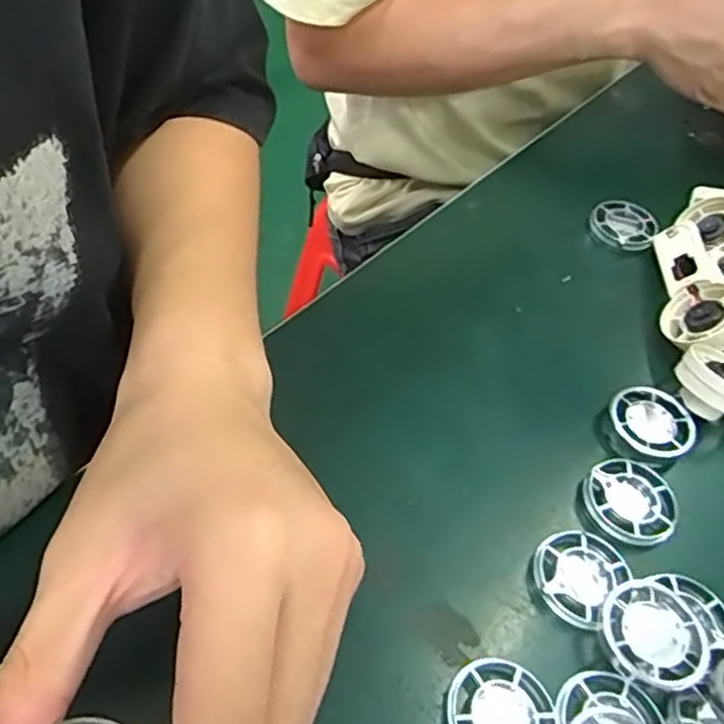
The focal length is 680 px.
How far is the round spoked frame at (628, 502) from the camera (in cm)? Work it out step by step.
Edge pixels: (578, 503), (677, 503)
True size ≈ 4.5 cm
Apparent size = 677 - 578 = 99 px
Distance from the camera = focal length × true size / apparent size = 680 × 4.5 / 99 = 30.9 cm
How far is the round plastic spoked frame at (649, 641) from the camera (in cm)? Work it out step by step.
Edge pixels: (655, 581), (655, 688)
True size ≈ 4.2 cm
Apparent size = 688 - 581 = 107 px
Distance from the camera = focal length × true size / apparent size = 680 × 4.2 / 107 = 26.7 cm
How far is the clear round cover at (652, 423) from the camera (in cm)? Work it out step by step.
Edge pixels: (608, 423), (696, 423)
True size ≈ 4.3 cm
Apparent size = 696 - 608 = 88 px
Distance from the camera = focal length × true size / apparent size = 680 × 4.3 / 88 = 33.2 cm
